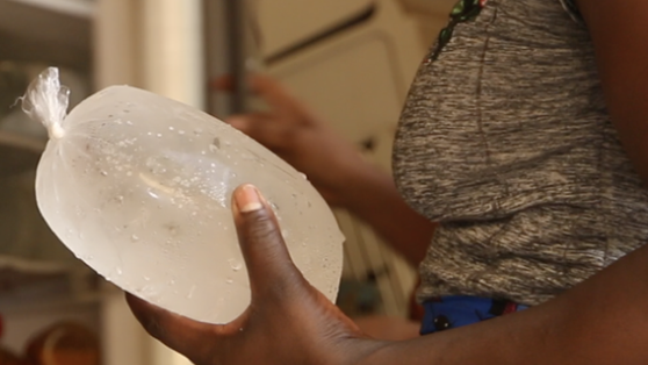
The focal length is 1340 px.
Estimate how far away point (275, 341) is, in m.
0.554
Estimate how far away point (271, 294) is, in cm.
54.5
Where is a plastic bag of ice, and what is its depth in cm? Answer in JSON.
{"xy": [168, 198], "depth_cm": 64.1}
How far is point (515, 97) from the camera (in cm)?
56.2
